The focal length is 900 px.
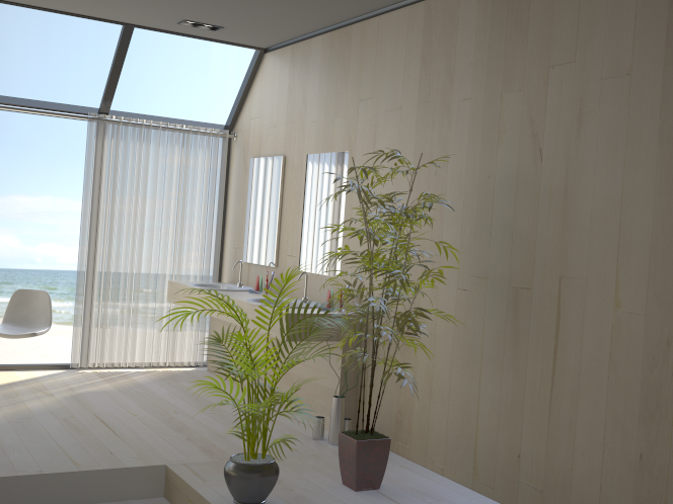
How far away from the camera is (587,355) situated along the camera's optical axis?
3.98 metres

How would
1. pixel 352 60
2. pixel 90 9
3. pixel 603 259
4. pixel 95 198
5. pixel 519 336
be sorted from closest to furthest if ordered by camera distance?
pixel 603 259 < pixel 519 336 < pixel 352 60 < pixel 90 9 < pixel 95 198

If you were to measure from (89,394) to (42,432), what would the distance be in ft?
3.94

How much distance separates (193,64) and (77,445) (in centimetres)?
1350

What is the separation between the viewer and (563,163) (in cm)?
418

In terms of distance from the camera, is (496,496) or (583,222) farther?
(496,496)

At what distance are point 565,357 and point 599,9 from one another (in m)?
1.61

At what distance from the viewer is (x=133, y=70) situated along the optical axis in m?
17.4

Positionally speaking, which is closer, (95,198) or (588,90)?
(588,90)

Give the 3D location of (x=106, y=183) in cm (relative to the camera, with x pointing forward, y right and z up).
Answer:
(746, -186, 56)

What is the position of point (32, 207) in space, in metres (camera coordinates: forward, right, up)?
(17.05, -5.60, 0.82)

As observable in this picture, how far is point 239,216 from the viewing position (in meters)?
7.77

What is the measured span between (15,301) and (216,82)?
11.3 m

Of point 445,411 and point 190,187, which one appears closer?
point 445,411

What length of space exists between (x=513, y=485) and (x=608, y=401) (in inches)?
31.4

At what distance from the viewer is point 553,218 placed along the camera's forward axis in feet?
13.8

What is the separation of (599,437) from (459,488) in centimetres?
105

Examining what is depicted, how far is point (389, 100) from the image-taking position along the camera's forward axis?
18.5ft

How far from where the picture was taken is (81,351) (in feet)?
24.6

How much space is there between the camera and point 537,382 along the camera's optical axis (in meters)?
4.27

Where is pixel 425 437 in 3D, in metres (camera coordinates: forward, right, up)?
(5.09, 0.51, -1.06)

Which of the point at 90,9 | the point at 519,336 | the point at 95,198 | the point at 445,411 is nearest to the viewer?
the point at 519,336

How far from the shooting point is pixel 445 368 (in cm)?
495
